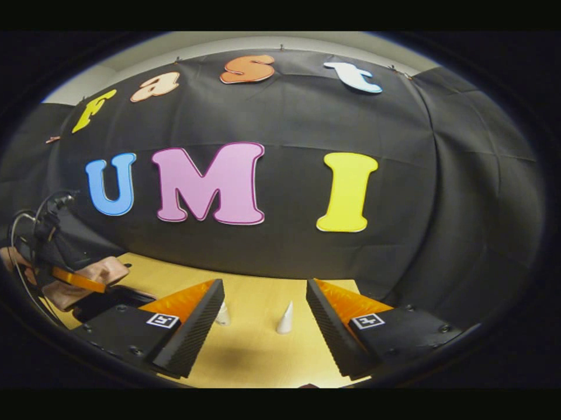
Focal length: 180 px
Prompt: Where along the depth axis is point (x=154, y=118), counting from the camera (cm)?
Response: 40.4

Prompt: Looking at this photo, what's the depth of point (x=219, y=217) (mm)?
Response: 530

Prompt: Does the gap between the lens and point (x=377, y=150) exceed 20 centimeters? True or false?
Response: true

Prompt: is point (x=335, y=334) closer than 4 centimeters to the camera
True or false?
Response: false

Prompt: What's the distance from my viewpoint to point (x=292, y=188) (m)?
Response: 0.495

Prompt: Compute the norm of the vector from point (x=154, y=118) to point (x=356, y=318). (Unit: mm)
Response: 736

